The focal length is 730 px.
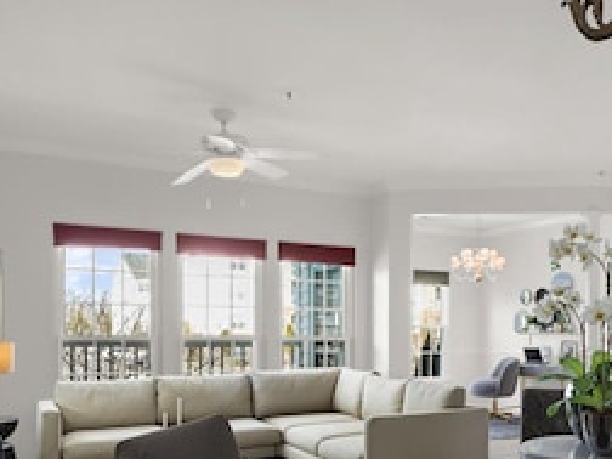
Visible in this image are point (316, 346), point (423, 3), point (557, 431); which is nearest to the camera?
point (557, 431)

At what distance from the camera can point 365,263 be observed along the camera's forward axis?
7.77 meters

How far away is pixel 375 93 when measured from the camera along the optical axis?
485cm

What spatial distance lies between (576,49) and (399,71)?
106cm

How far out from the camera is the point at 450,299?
10.9 m

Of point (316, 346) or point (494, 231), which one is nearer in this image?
point (316, 346)

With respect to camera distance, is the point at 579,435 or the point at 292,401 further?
the point at 292,401

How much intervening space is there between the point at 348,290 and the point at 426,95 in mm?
3355

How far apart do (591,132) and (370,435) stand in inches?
111

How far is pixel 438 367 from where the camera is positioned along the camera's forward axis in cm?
1079

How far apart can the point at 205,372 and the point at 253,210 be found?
5.31 feet

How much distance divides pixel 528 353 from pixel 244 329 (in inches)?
166

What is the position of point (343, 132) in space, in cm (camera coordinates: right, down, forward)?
(33, -73, 580)

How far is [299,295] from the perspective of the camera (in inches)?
300

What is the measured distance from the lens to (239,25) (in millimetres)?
3962

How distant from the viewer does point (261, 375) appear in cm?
656

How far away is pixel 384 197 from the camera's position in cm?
760

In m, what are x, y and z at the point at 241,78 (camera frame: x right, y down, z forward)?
(-0.34, -0.89, 4.78)

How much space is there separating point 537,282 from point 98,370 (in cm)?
596

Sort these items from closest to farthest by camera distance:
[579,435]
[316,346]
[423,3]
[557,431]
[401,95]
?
[579,435] < [557,431] < [423,3] < [401,95] < [316,346]

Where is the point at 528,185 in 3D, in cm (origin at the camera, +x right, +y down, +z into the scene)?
(220, -45, 705)

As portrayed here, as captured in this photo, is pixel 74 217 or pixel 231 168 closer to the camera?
pixel 231 168

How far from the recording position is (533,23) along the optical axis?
3585 millimetres
